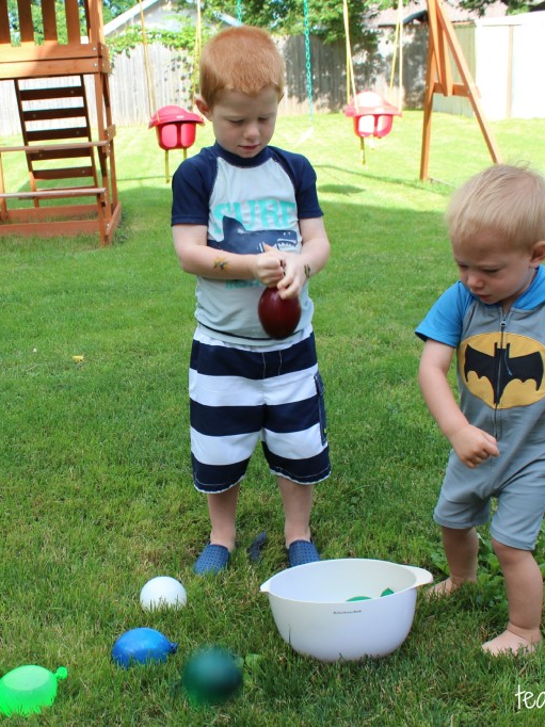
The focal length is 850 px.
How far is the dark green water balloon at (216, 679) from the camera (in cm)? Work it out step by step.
Opposite edges: (181, 676), (243, 675)
Actual size ≈ 14.8 cm
Size in pixels = √((243 − 181)² + (676 − 675)²) = 62 px
Distance from the camera = focal length × actual size / size in pixels = 850 × 14.8 / 62 = 202.9 cm
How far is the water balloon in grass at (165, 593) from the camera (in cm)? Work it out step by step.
Opposite edges: (139, 593), (186, 593)
Actual size ≈ 13.8 cm
Size in pixels = 186 − 139 = 47 px
Distance from the camera = focal length × actual size / size in pixels = 850 × 13.8 / 47 = 249.6 cm
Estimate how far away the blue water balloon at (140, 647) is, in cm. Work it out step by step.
Opposite edges: (111, 653), (176, 644)
Actual size ≈ 17.1 cm
Size in pixels = √((176 − 111)² + (653 − 644)²) = 66 px
Distance from the camera = focal length × actual size / size in pixels = 850 × 17.1 / 66 = 220.2 cm
